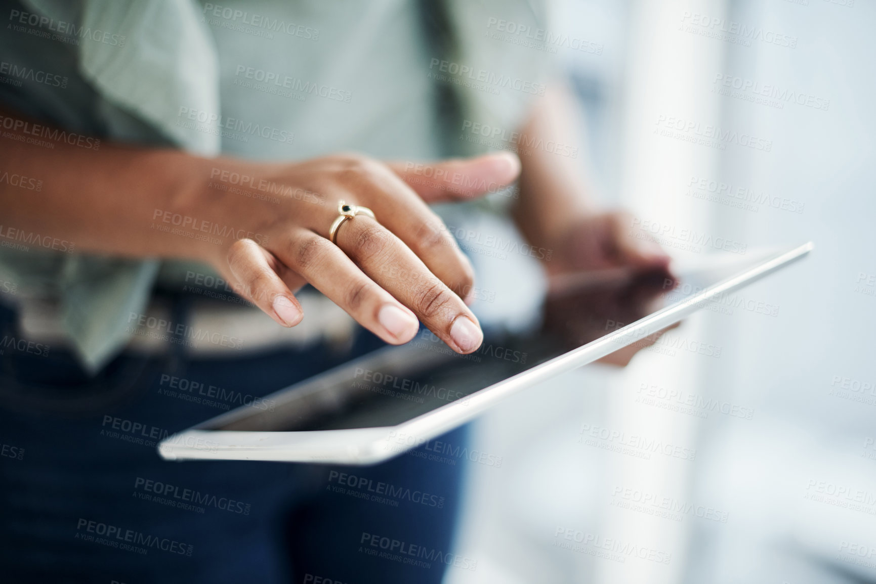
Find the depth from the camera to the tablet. ~0.226m
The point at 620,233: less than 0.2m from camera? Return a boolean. false
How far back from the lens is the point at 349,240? ~0.197m
